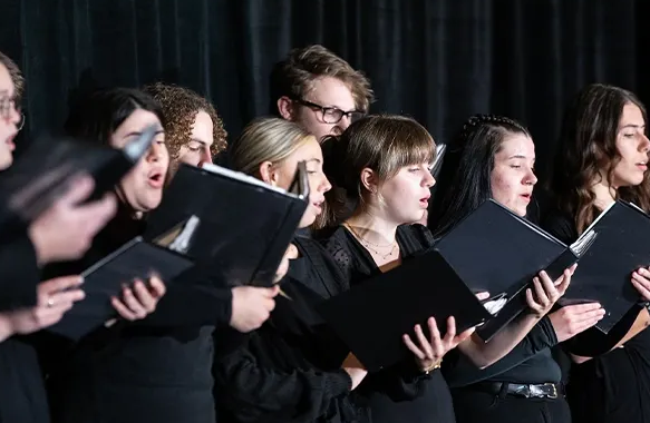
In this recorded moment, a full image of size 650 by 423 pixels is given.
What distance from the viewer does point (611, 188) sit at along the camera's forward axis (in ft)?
24.6

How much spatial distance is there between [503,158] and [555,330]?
669 millimetres

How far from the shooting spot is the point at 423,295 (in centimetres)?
536

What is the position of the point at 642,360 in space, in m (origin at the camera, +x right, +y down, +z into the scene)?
(0.86, 0.40, 7.16)

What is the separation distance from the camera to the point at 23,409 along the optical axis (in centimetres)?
431

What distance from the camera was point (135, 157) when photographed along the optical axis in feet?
12.6

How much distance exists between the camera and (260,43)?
802 centimetres

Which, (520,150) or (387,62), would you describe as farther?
(387,62)

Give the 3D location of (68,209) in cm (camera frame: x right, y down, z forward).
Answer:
(-37, 0, 385)

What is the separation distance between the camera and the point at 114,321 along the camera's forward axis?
4865mm

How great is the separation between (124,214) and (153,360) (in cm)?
44

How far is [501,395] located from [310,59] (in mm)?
1258

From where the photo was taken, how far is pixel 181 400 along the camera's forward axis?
4.95 m

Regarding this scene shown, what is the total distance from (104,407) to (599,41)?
17.8 feet

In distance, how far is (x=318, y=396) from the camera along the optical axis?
5.44 m

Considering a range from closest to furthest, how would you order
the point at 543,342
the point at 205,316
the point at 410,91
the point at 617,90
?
the point at 205,316
the point at 543,342
the point at 617,90
the point at 410,91

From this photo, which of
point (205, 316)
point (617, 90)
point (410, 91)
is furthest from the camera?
point (410, 91)

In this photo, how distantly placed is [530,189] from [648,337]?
0.60 meters

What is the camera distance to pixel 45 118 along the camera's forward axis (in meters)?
7.02

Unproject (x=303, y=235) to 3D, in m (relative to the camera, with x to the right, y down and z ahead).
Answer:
(-0.05, 0.06, 6.24)

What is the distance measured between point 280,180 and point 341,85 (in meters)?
1.38

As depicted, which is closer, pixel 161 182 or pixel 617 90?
pixel 161 182

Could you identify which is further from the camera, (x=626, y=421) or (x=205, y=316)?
(x=626, y=421)
